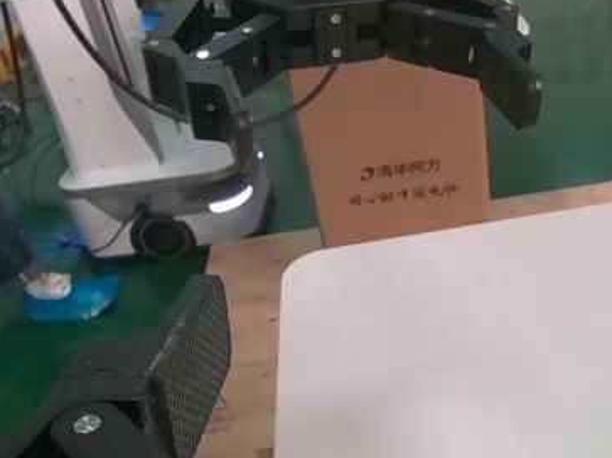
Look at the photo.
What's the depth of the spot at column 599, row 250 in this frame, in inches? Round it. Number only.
31
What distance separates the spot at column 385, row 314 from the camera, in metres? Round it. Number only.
0.73
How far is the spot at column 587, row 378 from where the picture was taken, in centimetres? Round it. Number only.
62
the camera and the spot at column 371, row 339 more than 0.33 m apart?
yes
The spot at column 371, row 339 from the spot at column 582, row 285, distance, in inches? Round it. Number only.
9
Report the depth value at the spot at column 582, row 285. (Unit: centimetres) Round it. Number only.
73
